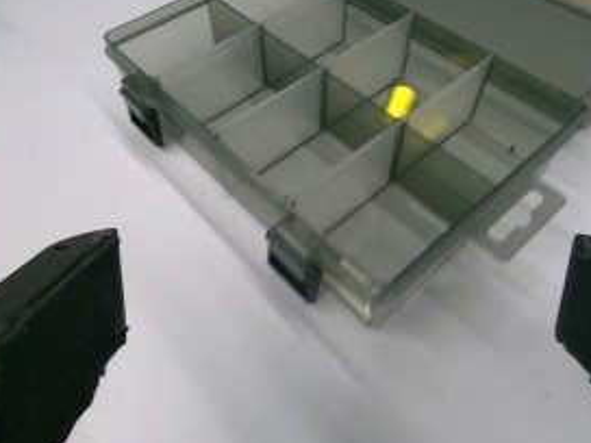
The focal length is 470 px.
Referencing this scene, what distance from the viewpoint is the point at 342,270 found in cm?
16.0

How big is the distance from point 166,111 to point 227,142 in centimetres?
3.9

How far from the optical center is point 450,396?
0.566ft

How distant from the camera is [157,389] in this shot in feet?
0.59

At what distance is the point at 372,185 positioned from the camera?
0.22m

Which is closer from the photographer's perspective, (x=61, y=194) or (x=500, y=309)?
(x=500, y=309)

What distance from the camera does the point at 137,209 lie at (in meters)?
0.23

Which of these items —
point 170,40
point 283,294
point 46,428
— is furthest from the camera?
point 170,40

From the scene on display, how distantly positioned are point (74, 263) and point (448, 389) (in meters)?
0.15

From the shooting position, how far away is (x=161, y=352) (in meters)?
0.19

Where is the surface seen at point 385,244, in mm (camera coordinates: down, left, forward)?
(10, -40, 211)

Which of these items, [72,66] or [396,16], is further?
[72,66]

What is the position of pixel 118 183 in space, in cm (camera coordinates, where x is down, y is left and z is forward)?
(-1.9, 9.0, 23.8)

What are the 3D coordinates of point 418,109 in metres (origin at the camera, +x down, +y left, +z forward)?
(-0.048, -0.052, 0.200)

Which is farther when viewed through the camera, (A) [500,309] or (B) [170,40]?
(B) [170,40]

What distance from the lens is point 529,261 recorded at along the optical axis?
20.2cm

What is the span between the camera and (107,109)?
270 millimetres

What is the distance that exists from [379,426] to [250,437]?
1.80 inches

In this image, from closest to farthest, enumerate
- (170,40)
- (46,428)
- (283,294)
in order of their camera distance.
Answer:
(46,428), (283,294), (170,40)

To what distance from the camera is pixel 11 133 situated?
0.866ft

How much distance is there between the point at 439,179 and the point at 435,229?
1.03 inches

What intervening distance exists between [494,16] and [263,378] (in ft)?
0.85

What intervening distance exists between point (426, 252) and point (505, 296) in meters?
0.06
